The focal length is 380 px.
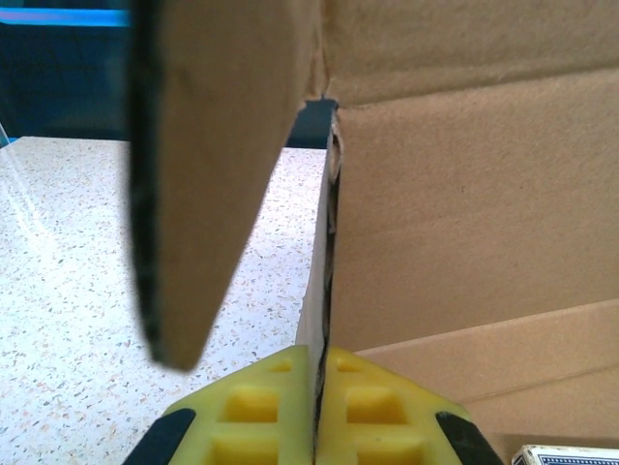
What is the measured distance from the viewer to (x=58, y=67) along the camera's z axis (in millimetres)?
488

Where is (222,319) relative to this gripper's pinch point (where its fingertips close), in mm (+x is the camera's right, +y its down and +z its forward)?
(-63, 28, 176)

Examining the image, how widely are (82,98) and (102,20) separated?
111 mm

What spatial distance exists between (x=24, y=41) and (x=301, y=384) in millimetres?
603

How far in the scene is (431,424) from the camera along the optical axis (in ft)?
0.193

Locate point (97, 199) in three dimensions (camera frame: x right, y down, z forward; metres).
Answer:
(-0.225, -0.035, 0.397)

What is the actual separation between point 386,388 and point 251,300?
0.729 feet

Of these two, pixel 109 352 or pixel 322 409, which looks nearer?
pixel 322 409

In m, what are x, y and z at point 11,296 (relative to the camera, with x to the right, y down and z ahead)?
(-0.228, 0.050, 0.285)

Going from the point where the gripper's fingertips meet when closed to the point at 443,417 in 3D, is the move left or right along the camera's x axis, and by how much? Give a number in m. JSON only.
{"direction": "right", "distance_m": 0.021}

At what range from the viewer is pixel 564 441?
8.16 inches

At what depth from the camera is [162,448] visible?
0.053 metres

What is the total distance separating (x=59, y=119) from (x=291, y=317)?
0.486 metres

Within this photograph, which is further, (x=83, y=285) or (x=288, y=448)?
(x=83, y=285)

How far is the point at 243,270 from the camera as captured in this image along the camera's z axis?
0.310 metres

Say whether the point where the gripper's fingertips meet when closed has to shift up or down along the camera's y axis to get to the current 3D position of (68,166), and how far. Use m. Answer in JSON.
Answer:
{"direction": "up", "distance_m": 0.115}

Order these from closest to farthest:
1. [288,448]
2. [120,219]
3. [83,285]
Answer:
[288,448], [83,285], [120,219]

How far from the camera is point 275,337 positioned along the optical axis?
257mm

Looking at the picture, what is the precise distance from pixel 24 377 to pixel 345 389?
0.826 ft

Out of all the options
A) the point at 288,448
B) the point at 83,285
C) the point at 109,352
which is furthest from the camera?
the point at 83,285

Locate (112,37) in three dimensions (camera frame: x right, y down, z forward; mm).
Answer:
(-243, -240, 459)

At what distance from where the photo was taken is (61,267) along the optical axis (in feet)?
1.020

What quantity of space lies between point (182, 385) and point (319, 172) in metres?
0.286

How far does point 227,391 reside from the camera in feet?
0.228

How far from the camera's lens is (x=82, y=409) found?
21.5cm

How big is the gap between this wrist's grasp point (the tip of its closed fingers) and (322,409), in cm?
2.8

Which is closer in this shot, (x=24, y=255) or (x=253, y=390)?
(x=253, y=390)
